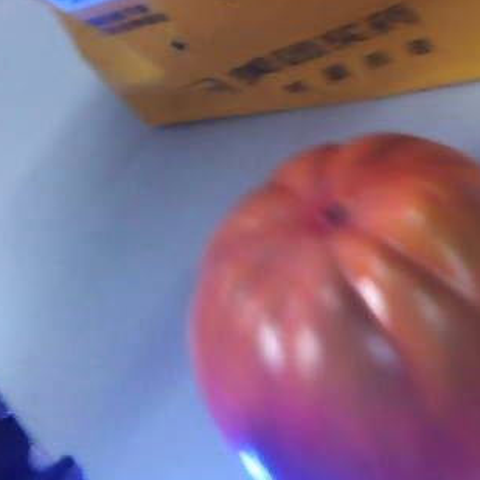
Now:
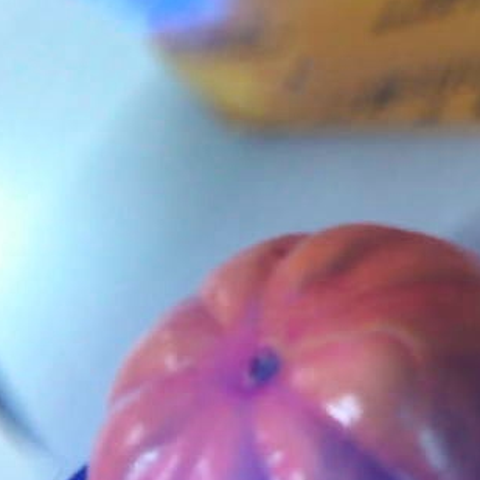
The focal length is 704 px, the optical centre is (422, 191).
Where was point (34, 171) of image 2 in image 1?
out of view
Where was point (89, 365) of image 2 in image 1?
[43, 320]
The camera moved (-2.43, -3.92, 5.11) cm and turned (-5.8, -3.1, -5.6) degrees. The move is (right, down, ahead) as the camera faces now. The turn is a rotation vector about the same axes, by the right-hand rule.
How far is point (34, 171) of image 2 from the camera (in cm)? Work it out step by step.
In image 1: out of view, so can't triangulate
Estimated depth: about 21.8 cm
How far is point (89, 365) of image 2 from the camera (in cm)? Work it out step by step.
In image 1: (43, 320)
Lens distortion: small
With the camera's turn undone = (43, 320) rotated by (5.8, 3.1, 5.6) degrees = (88, 211)
Shift in y = 211 - 365 = -154 px
Pixels from centre = 211 - 191 = 20 px
Depth = (focal length * move down - pixels from centre * move ahead) / shift = (704 * (-3.92) - 20 * 5.11) / (-154) = (-2759.68 - 102.2) / (-154) = -2861.88 / (-154) = 18.6 cm
